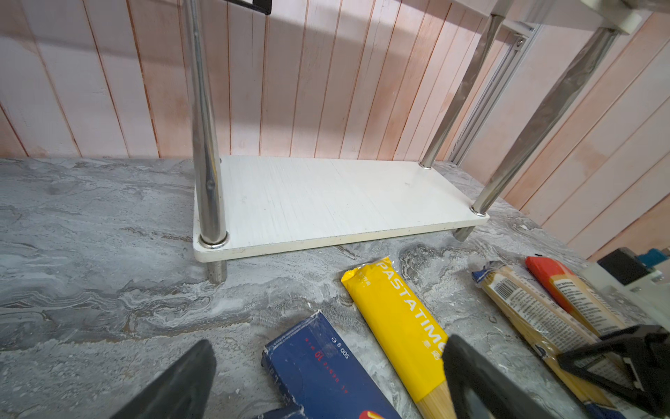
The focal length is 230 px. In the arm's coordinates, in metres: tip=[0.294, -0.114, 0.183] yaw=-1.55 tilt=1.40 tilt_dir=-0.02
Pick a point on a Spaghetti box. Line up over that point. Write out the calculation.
Spaghetti box: pixel (326, 386)
Spot straight below the gripper: below the image
Offset right in the image ≈ 0.028 m
Offset up in the image ≈ 0.035 m
Image right, in the arm's axes = (cos(yaw), sin(yaw)) = (cos(-1.55), sin(-1.55)) = (0.021, -1.000)
Image up, in the arm's axes = (-sin(yaw), cos(yaw)) = (1.000, 0.021)
Move = offset right * image right + offset up * image up = 0.028 * (0.021, -1.000) + 0.035 * (1.000, 0.021) = (0.036, -0.027) m
New position = tip + move = (0.294, -0.114) + (0.036, -0.027) = (0.330, -0.141) m
Length of the move = sqrt(0.036^2 + (-0.027)^2) = 0.045 m
Lined up already (within 0.02 m)? 0.045 >= 0.02, so no
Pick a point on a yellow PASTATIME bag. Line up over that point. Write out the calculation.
Yellow PASTATIME bag: pixel (408, 332)
Spot straight below the gripper: below the image
Offset right in the image ≈ 0.127 m
Offset up in the image ≈ 0.096 m
Image right, in the arm's axes = (cos(yaw), sin(yaw)) = (cos(-1.55), sin(-1.55)) = (0.021, -1.000)
Image up, in the arm's axes = (-sin(yaw), cos(yaw)) = (1.000, 0.021)
Move = offset right * image right + offset up * image up = 0.127 * (0.021, -1.000) + 0.096 * (1.000, 0.021) = (0.099, -0.125) m
New position = tip + move = (0.294, -0.114) + (0.099, -0.125) = (0.393, -0.239) m
Length of the move = sqrt(0.099^2 + (-0.125)^2) = 0.159 m
Lined up already (within 0.02 m)? 0.159 >= 0.02, so no
